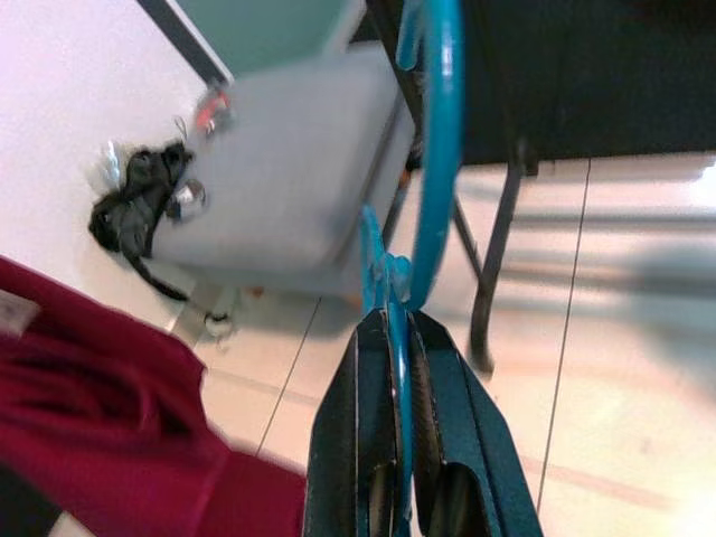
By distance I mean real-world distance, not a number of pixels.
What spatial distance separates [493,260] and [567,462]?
35.4 centimetres

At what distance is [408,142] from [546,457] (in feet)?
2.345

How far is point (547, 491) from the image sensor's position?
2.375ft

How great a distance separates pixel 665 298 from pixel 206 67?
120.0 centimetres

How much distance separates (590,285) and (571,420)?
0.854 feet

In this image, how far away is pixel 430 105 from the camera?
65mm

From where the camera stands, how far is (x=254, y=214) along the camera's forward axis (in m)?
0.828

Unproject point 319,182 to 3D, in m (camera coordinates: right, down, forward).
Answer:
(-0.074, -0.142, 0.805)

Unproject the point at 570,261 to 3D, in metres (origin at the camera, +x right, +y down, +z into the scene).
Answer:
(0.425, -0.003, 0.918)

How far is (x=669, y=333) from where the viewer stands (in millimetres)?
780

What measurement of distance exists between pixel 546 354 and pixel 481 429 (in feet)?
2.764

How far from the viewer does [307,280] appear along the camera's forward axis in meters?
0.834

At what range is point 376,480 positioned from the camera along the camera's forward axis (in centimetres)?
6.5

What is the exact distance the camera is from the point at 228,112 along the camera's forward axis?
3.394 feet

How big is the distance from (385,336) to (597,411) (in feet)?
2.665

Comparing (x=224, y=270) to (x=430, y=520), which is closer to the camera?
(x=430, y=520)

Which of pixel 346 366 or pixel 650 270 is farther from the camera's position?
pixel 650 270

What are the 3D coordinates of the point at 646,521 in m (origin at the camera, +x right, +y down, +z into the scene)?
(0.412, 0.375, 0.654)

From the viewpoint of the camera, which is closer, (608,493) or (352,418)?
(352,418)

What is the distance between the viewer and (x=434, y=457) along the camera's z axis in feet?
0.225

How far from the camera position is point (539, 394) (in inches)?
31.66
